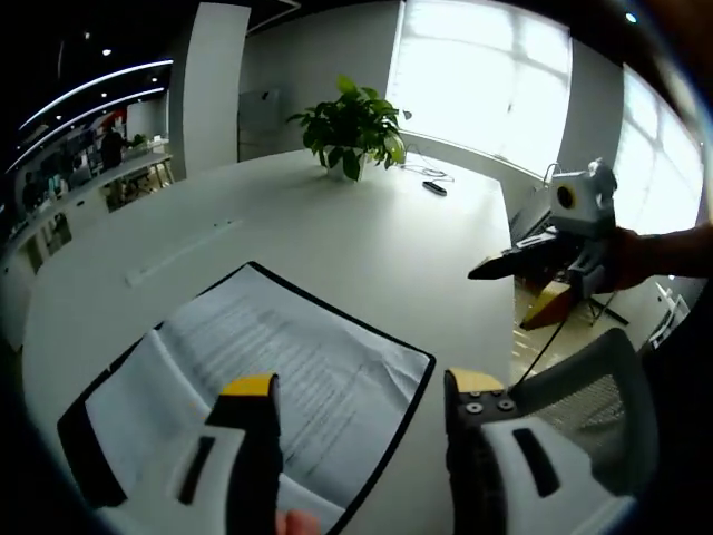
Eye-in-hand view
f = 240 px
Guess how far point (302, 88) is from the lens. [centimeters] Answer: 216.6 cm
How much distance separates the camera from point (401, 132) in centimeters? Answer: 201.4 cm
Need depth of point (176, 239) from the camera. [centimeters] Answer: 39.3 cm
Which of the two, point (318, 205) or point (303, 465), is further from the camera? Answer: point (318, 205)
Find the distance between point (384, 259) and the camera. [centimeters] Answer: 41.3 cm
Tell me the distance between the camera and point (284, 359). [centimeters] Answer: 22.4 cm
Any idea how far point (176, 239) is from point (318, 205) in centimeters? Answer: 35.8 cm
